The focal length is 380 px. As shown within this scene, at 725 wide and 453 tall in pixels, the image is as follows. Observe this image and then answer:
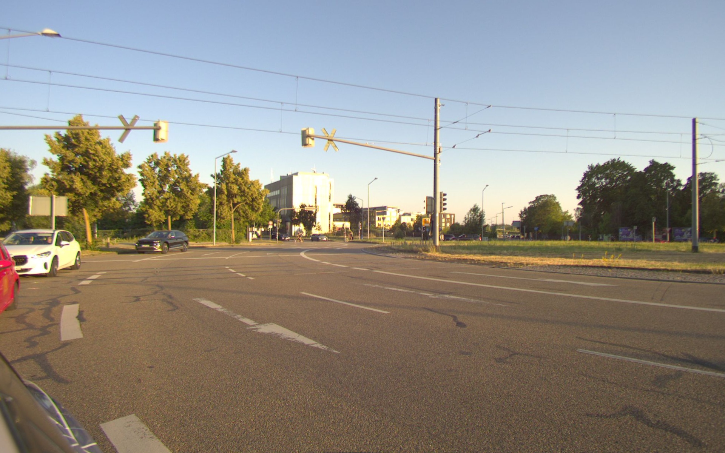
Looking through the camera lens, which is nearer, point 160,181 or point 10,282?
point 10,282

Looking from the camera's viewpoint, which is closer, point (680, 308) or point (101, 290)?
point (680, 308)

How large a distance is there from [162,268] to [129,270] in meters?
1.17

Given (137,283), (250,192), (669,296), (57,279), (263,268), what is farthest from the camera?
(250,192)

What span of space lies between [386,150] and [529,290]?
12890 mm

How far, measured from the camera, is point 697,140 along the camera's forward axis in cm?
2456

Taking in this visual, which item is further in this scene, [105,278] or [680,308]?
[105,278]

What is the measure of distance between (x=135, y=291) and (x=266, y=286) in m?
3.19

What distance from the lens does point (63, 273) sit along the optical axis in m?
13.8

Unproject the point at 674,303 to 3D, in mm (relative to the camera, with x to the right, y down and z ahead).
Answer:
(6161, 1474, 7294)

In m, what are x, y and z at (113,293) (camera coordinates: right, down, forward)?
(-5.80, 1.57, 8.97)

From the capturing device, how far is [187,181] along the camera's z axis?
122 ft

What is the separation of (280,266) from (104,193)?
2096 centimetres

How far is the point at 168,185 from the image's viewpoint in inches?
1408

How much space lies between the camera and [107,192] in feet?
95.4

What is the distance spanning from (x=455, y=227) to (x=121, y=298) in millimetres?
75279

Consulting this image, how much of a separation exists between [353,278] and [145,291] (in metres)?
5.48

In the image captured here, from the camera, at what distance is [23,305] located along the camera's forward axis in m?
7.54

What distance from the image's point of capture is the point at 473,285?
32.7 feet

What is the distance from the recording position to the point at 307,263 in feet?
56.2

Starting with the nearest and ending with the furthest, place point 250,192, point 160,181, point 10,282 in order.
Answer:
point 10,282 → point 160,181 → point 250,192

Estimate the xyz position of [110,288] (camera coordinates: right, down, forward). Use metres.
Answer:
(-6.45, 1.60, 9.85)

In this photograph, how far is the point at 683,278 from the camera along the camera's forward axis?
10489 millimetres
